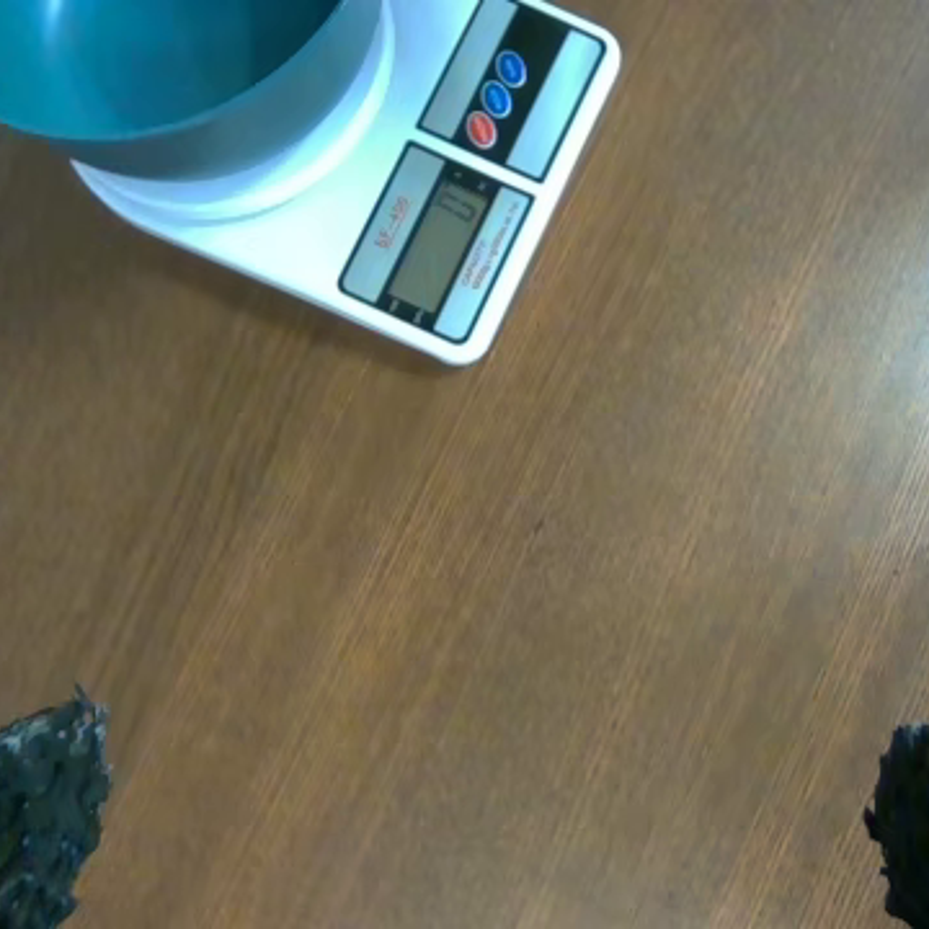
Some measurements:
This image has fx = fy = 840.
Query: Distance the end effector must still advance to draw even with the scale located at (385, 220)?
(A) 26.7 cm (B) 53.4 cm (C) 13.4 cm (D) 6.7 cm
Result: (A)
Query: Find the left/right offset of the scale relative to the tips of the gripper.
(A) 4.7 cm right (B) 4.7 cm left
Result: (B)
